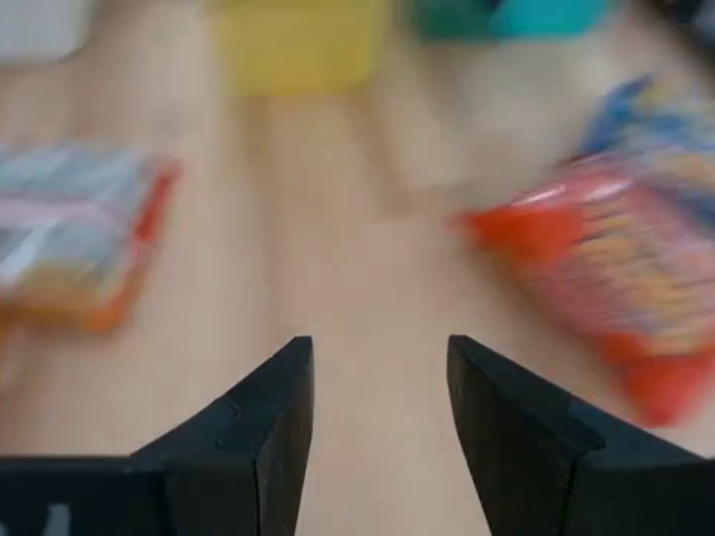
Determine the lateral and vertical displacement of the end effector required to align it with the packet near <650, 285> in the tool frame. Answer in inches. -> right by 5.6, down by 1.3
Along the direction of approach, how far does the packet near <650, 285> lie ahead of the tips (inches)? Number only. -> 4.9
